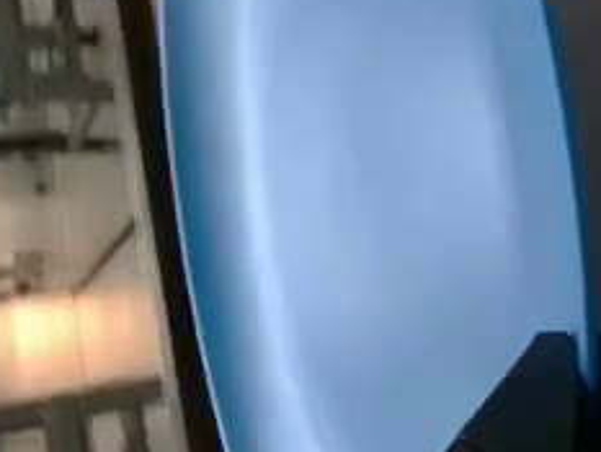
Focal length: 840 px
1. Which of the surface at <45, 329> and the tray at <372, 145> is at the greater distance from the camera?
The surface at <45, 329>
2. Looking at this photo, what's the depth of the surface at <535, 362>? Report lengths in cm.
Roughly 9.0 cm
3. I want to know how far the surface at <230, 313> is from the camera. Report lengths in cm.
Roughly 24.3 cm
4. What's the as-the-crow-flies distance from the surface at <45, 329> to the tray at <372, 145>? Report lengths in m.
Roughly 3.865 m
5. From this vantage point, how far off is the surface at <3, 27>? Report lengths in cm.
Roughly 347.4 cm
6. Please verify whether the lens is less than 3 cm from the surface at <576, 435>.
No
